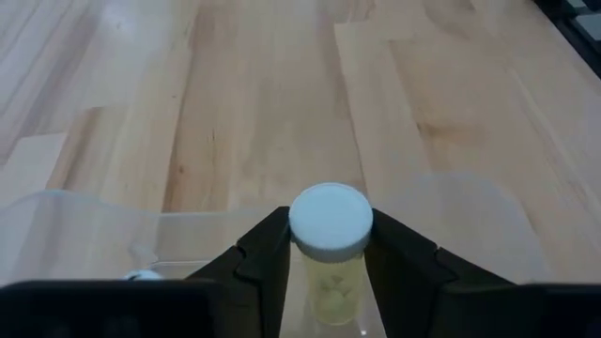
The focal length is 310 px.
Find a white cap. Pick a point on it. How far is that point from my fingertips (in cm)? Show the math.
Where the fingertips would meet: at (330, 225), depth ~ 11.0 cm
White cap: at (331, 216), depth ~ 9.6 cm
Forward = object depth - fingertip depth = 9.6 - 11.0 = -1.4 cm
Right of the fingertips ~ -0.1 cm
Down from the fingertips ~ -0.5 cm
Total distance = sqrt(forward**2 + right**2 + down**2) = sqrt((-1.4)**2 + (-0.1)**2 + (-0.5)**2) = 1.5 cm
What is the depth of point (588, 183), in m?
0.198
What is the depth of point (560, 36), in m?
0.276
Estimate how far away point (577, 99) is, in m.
0.235
